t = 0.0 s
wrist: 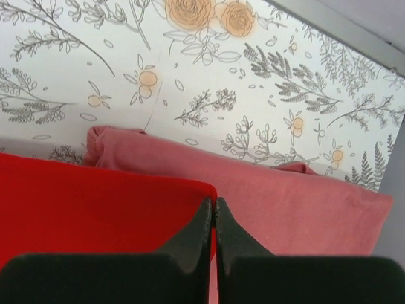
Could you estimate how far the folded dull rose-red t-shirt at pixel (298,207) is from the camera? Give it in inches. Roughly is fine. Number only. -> 10
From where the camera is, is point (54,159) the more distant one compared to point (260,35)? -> No.
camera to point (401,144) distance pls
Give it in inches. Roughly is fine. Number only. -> 13
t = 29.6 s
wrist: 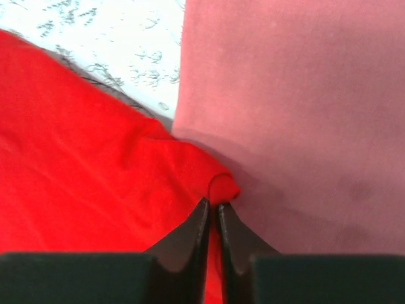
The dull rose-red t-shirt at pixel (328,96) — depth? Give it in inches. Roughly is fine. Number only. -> 5
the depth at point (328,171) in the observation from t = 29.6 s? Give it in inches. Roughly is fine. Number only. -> 5
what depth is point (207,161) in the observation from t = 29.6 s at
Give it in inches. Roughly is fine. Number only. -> 6
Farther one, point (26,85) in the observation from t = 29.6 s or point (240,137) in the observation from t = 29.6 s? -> point (26,85) in the observation from t = 29.6 s
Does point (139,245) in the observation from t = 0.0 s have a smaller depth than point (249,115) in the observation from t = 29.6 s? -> No.
